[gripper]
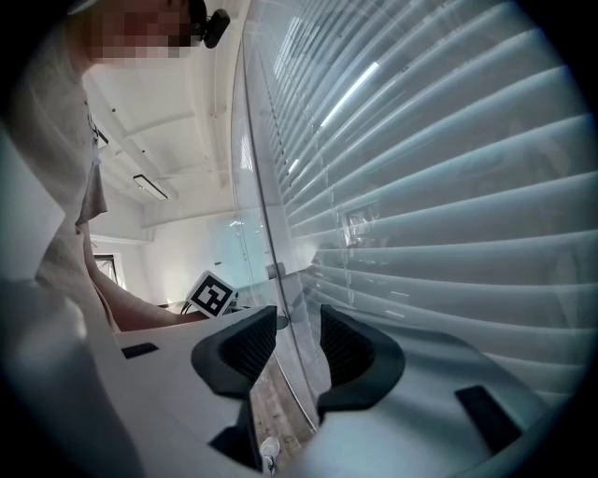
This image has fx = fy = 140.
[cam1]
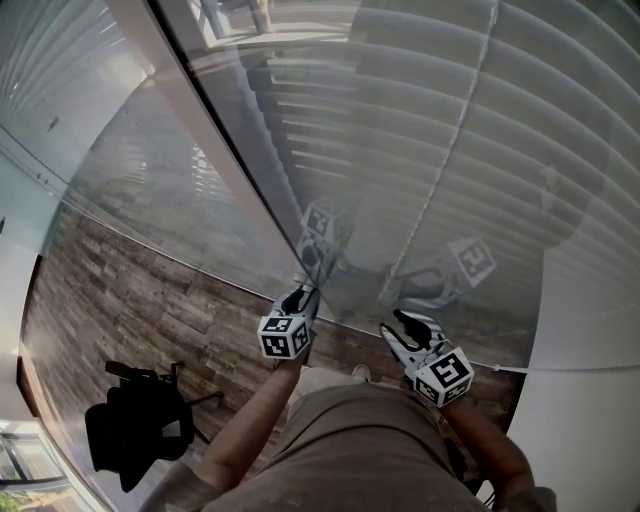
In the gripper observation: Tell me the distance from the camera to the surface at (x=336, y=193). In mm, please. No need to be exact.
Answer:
139 millimeters from the camera.
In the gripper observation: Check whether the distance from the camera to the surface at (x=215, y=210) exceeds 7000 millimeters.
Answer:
no
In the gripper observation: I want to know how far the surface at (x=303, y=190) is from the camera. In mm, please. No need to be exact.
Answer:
The depth is 202 millimeters.
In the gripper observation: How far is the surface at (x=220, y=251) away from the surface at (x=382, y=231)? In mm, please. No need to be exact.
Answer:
My estimate is 4503 millimeters.
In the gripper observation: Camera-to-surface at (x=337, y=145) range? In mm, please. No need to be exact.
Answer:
The surface at (x=337, y=145) sits about 120 millimeters away.
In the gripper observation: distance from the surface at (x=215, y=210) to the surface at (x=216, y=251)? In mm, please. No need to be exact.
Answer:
Roughly 1299 millimeters in a straight line.
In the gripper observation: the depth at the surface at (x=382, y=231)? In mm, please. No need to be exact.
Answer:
That's 98 millimeters.
